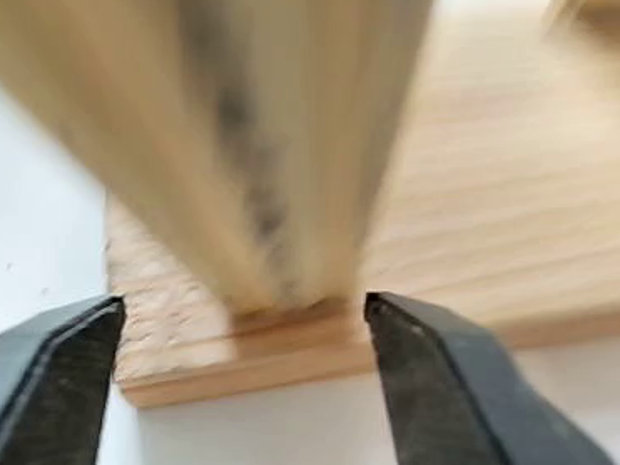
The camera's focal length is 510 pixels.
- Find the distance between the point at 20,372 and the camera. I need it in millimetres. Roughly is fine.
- 62 mm
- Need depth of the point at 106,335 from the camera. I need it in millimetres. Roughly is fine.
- 87 mm
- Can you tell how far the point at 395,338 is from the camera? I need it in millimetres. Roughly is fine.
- 86 mm
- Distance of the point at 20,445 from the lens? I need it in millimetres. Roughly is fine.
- 56 mm
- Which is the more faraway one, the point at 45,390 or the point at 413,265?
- the point at 413,265
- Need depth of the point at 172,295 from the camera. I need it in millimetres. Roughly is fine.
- 129 mm
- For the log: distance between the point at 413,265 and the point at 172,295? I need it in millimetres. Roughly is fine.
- 63 mm
